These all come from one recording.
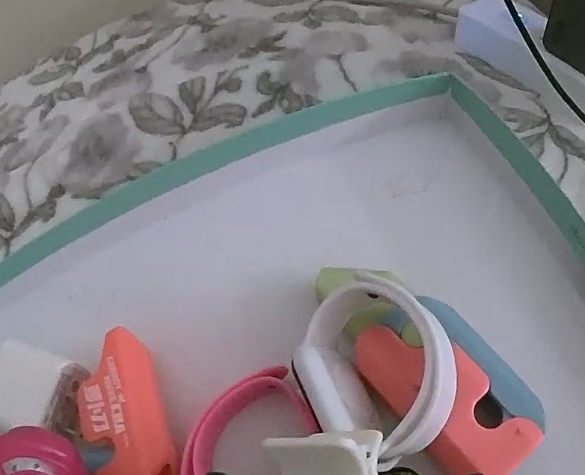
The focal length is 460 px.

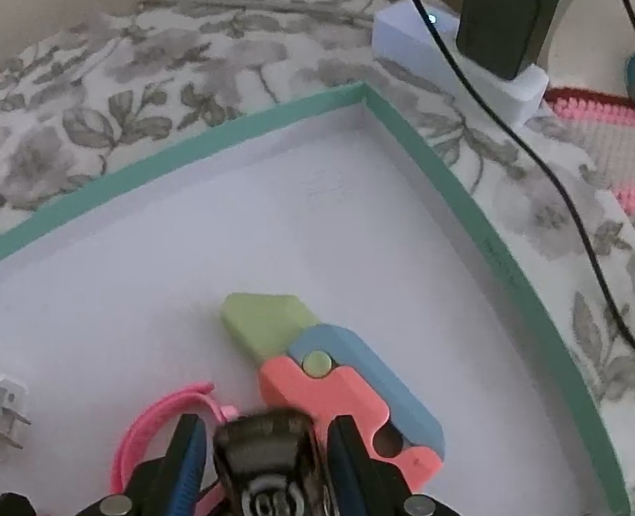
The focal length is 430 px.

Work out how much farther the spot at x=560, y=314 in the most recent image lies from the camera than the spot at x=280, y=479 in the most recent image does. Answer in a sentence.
Subtracting the depth of the spot at x=280, y=479 in the most recent image from that of the spot at x=560, y=314 in the most recent image gives 7.5 cm.

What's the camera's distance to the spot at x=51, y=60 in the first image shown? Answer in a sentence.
Seen from the camera, the spot at x=51, y=60 in the first image shown lies at a depth of 38.9 cm.

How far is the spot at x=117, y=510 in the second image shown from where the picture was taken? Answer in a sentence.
From the lens, the spot at x=117, y=510 in the second image shown is about 6.4 cm away.

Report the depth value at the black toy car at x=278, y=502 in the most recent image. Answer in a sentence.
The distance from the camera to the black toy car at x=278, y=502 in the most recent image is 10.1 cm.

